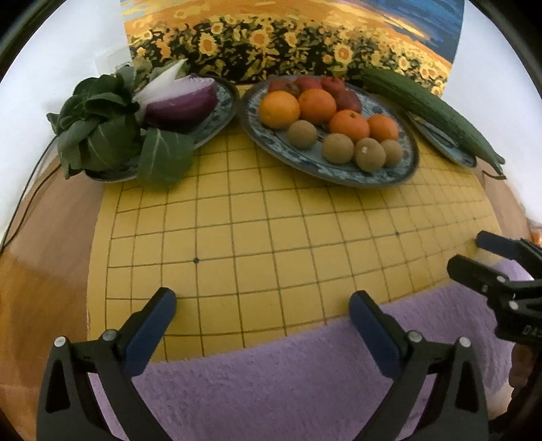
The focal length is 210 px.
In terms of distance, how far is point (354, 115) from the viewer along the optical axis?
0.137m

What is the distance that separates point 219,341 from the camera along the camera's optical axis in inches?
4.03

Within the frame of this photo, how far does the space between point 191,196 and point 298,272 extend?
90 millimetres

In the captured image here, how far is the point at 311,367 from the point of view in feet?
0.299

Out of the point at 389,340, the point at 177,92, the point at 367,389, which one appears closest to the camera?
the point at 389,340

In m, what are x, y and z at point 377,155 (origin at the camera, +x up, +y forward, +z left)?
(0.056, 0.128, -0.085)

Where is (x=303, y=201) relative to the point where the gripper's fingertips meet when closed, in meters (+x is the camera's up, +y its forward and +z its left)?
(0.055, 0.010, -0.029)

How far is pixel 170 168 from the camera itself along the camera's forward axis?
0.128 m

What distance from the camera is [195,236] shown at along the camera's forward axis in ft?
0.424

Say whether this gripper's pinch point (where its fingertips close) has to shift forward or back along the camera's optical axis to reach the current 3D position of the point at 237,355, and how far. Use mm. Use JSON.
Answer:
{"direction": "back", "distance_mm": 34}

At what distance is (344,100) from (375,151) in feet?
0.220

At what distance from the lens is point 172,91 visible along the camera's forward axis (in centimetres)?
11.8

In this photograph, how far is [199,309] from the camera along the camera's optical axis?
0.110 metres

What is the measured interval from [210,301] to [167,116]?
0.129 meters

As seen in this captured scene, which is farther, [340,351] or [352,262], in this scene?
[352,262]

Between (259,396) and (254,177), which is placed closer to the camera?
(259,396)

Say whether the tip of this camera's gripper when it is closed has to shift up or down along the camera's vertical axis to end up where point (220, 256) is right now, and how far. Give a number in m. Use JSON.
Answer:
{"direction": "up", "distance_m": 0.020}

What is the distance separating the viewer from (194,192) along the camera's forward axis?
0.143 m

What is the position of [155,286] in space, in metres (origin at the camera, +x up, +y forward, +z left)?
(-0.034, 0.115, 0.067)

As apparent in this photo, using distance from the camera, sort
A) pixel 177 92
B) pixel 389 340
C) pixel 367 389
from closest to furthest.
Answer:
pixel 389 340 < pixel 367 389 < pixel 177 92

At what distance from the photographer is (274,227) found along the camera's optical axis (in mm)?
132

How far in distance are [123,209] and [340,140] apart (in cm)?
17.4

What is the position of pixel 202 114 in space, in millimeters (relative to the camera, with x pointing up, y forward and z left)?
(89, 137, 46)

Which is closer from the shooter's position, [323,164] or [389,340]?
[389,340]

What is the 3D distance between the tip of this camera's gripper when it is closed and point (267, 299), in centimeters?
1.8

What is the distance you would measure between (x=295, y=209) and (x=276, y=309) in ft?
0.217

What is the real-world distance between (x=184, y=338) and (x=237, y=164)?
0.128 metres
